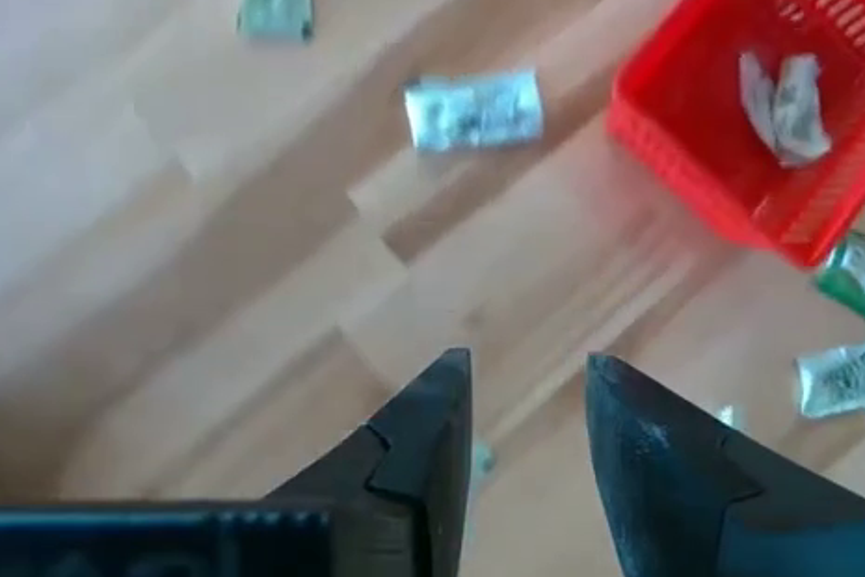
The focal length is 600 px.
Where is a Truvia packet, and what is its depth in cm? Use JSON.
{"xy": [854, 376], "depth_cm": 30.3}
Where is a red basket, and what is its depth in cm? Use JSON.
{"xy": [862, 2], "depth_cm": 29.0}
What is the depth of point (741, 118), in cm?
30.2
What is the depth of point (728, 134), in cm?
30.1
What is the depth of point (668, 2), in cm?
30.2
